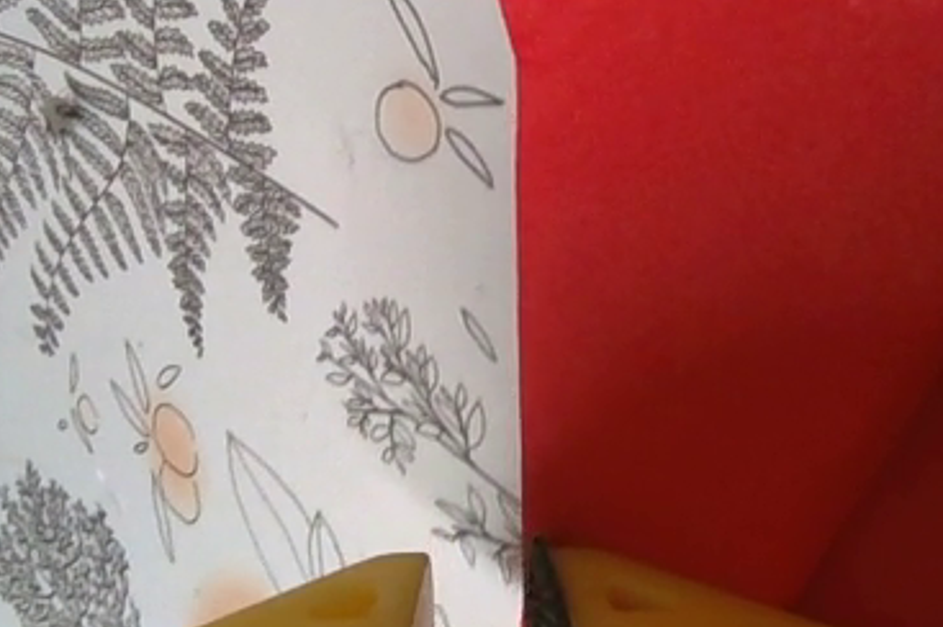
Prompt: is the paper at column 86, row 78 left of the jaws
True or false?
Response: true

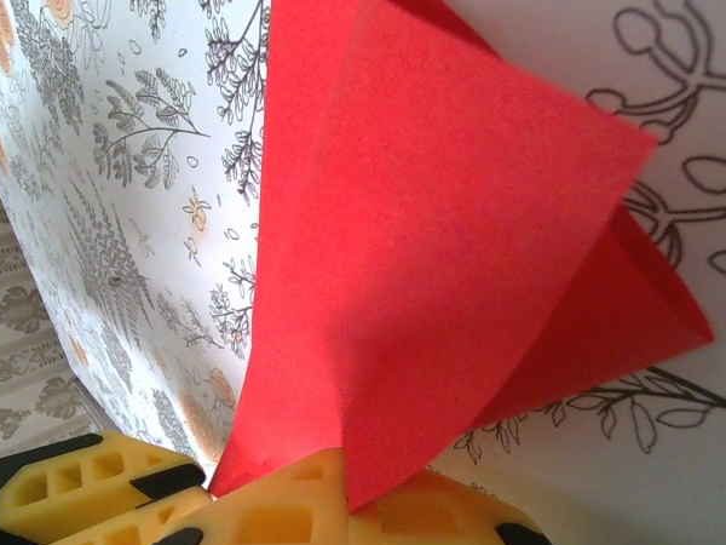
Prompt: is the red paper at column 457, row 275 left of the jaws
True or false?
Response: false

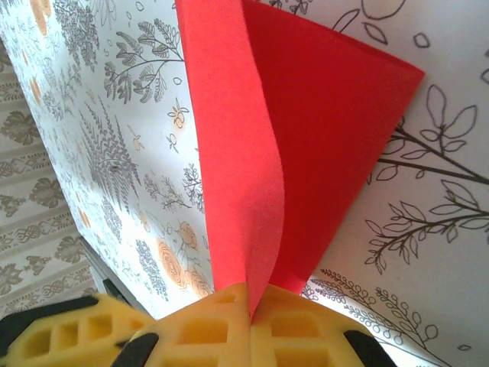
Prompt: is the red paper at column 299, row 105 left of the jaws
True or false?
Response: false

